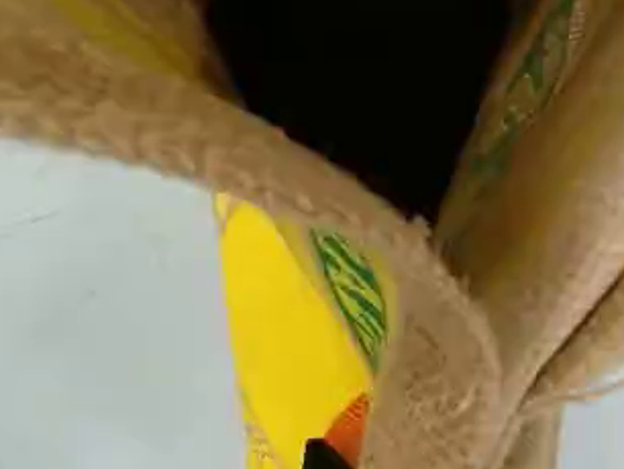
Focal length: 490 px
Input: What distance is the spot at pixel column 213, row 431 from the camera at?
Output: about 39.4 cm
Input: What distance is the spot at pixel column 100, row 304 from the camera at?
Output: about 39.6 cm
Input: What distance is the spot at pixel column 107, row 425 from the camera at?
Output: about 40.5 cm
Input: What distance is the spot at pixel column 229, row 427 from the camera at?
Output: about 39.1 cm
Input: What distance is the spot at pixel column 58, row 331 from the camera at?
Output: about 40.1 cm
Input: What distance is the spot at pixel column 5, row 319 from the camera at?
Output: about 40.4 cm
